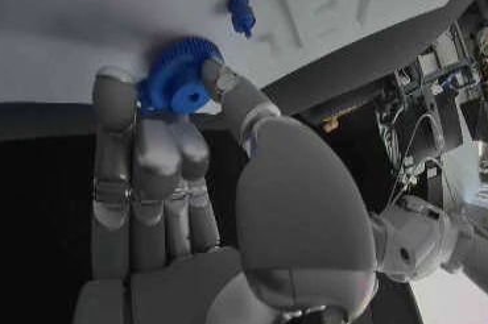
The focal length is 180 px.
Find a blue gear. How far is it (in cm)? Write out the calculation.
Pixel: (173, 82)
Edge pixels: (180, 40), (180, 112)
Apparent span = 112 - 40 = 72 px
True span ≈ 4.7 cm
Depth = focal length * true span / apparent span = 180 * 4.7 / 72 = 11.8 cm
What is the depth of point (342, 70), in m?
0.272
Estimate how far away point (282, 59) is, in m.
0.179
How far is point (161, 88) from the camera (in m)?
0.124
